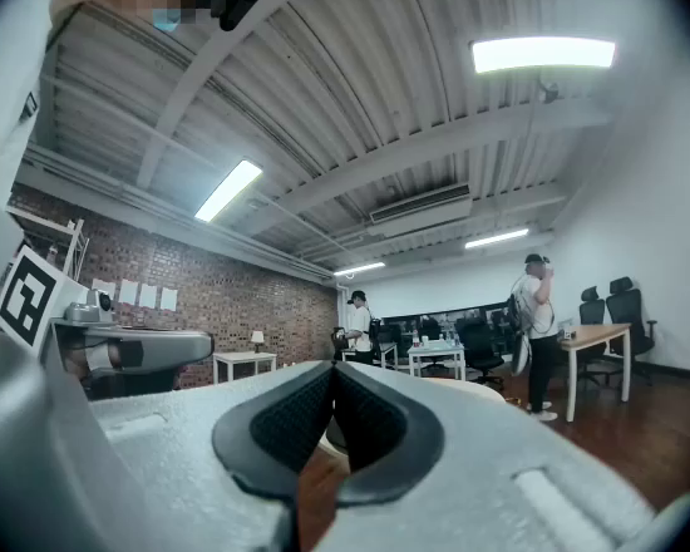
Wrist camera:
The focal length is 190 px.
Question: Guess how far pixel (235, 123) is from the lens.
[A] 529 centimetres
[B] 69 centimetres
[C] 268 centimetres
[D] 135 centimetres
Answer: D

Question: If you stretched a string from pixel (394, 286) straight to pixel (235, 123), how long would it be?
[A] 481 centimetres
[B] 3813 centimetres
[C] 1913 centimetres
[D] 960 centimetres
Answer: A

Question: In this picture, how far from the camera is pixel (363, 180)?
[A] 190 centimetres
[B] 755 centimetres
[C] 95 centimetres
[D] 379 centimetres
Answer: A

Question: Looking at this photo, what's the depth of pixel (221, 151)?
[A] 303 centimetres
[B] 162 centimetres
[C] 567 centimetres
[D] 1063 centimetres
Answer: B

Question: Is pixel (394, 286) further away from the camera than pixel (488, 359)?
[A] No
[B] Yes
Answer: B

